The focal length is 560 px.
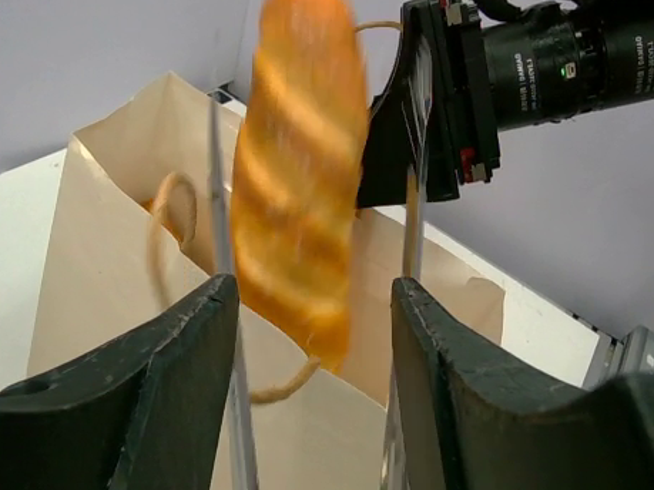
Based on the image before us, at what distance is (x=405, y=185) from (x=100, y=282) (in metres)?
0.169

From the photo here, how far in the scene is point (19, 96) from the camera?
0.640 metres

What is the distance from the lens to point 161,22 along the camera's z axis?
2.458 feet

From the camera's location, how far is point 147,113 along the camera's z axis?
359 millimetres

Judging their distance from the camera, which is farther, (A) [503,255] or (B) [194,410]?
(A) [503,255]

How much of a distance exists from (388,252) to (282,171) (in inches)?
4.33

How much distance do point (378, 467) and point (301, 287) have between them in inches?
3.45

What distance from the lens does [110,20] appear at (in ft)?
2.236

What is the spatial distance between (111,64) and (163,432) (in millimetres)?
734

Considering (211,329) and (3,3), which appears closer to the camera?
(211,329)

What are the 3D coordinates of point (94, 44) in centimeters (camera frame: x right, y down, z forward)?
(-28.7, -24.8, 68.2)

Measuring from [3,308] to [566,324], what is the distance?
0.675 meters

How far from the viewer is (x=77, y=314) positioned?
0.316m

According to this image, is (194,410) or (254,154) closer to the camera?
(194,410)

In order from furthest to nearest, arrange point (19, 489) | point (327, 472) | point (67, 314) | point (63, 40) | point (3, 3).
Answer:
point (63, 40) > point (3, 3) > point (67, 314) > point (327, 472) > point (19, 489)

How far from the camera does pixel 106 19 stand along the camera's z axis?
674mm

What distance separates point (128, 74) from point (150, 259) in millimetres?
578

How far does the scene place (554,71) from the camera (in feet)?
0.880

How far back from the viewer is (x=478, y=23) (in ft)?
0.842

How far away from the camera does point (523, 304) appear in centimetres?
75.9

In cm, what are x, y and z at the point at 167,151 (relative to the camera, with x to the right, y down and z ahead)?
(-11.1, -6.5, 38.9)

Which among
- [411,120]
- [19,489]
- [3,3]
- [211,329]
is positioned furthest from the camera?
[3,3]

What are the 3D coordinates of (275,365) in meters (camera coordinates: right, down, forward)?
(-0.022, 0.051, 0.242)
